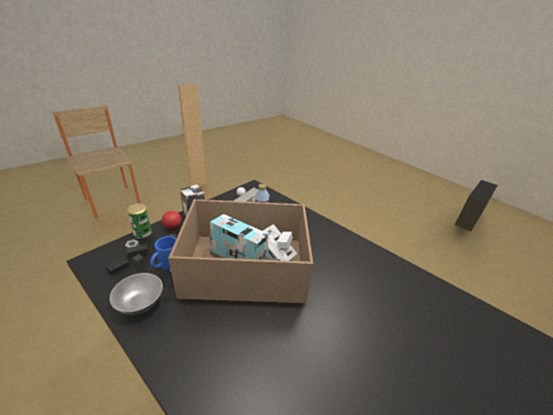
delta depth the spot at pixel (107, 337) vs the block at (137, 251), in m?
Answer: around 0.70 meters
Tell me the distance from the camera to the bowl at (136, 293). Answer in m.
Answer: around 0.90 meters
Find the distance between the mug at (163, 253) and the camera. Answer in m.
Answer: around 0.96 meters
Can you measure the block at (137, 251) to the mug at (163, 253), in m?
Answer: around 0.13 meters
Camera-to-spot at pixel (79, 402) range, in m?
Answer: around 1.44 meters
